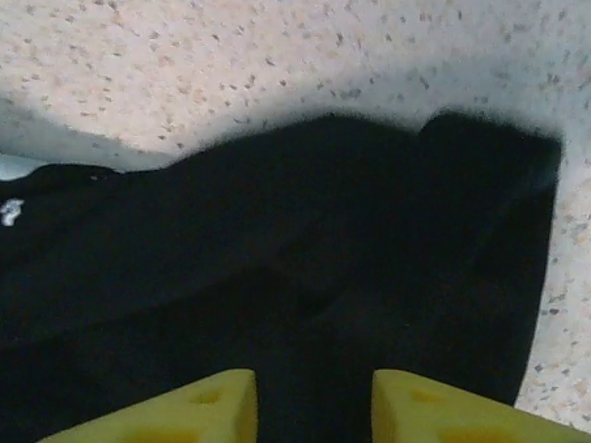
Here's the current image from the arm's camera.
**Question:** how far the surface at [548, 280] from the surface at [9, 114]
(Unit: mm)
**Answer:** 221

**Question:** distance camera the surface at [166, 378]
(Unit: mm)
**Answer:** 176

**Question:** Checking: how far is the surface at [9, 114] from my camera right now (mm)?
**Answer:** 216

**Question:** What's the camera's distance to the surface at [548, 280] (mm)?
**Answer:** 171

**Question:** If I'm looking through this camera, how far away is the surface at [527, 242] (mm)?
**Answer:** 164

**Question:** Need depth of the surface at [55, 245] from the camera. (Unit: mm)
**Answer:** 184

